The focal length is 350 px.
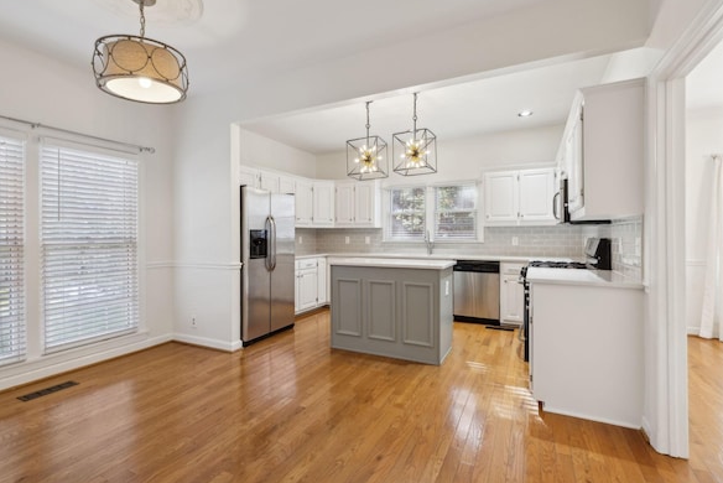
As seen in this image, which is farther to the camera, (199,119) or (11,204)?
(199,119)

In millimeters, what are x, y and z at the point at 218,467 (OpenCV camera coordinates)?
(-811, 1276, 2021)

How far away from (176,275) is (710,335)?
644 cm

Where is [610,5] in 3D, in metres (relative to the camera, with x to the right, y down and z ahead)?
(1.66, -1.57, 2.35)

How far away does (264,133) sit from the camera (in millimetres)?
5581

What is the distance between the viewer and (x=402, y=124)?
201 inches

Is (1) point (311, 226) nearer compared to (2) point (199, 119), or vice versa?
(2) point (199, 119)

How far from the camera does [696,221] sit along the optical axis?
4.45 m

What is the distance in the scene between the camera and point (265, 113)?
12.2 ft

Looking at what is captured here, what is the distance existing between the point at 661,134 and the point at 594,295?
3.59ft

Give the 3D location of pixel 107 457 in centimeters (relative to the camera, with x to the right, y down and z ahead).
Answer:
(-152, 128, 211)

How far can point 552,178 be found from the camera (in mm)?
4991

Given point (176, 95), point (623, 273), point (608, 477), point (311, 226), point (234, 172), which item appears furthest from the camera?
point (311, 226)

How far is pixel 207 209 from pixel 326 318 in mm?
2497

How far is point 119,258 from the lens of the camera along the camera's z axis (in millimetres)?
3835

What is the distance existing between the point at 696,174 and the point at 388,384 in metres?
4.64

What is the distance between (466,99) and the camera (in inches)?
165

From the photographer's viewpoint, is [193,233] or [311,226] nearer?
[193,233]

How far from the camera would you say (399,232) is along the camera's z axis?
646 cm

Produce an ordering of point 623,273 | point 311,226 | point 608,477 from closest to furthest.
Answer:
point 608,477
point 623,273
point 311,226

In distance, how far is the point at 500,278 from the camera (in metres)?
5.09

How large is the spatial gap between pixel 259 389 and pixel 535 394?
219 centimetres

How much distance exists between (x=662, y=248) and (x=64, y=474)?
3.63 metres
